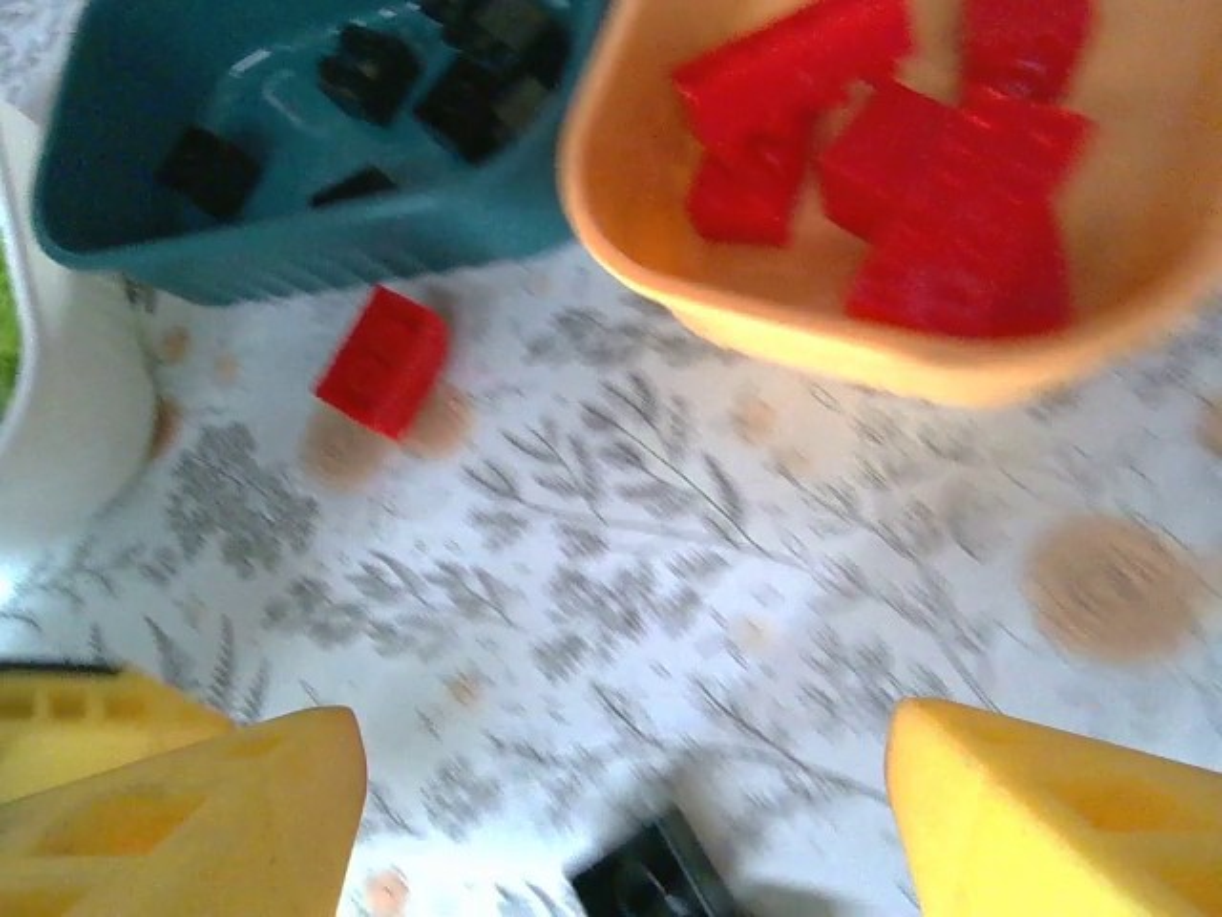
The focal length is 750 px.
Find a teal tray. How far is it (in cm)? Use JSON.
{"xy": [289, 251], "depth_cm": 25.7}
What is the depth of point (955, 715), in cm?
8.3
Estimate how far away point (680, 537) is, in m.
0.238
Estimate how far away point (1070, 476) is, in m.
0.204
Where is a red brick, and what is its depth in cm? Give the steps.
Location: (384, 362)
Endpoints: (354, 421), (423, 305)
Span in pixels = √((423 − 354)² + (421 − 305)²) = 135 px
Actual span ≈ 4.8 cm
Depth = focal length × actual span ÷ span in pixels = 750 × 4.8 ÷ 135 = 26.7 cm
